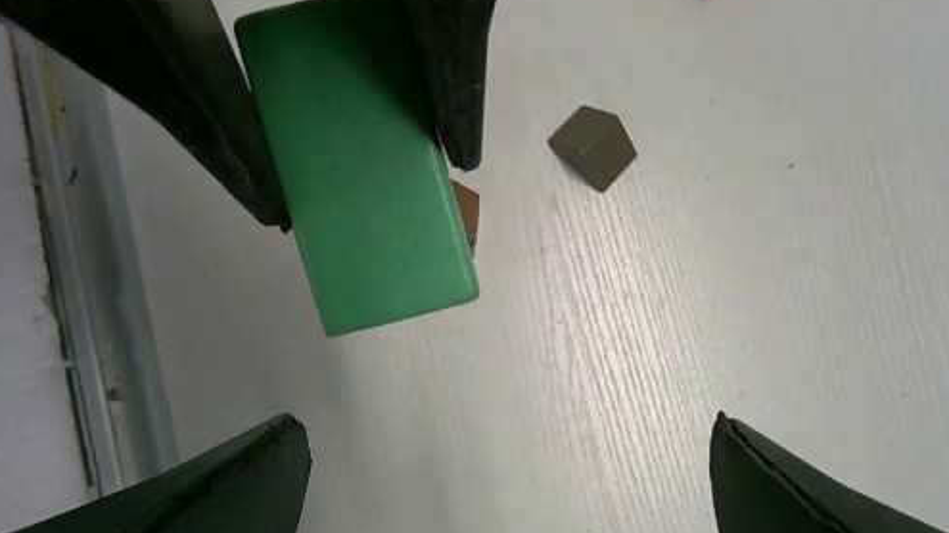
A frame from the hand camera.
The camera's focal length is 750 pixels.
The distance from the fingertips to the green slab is 5.8 centimetres.
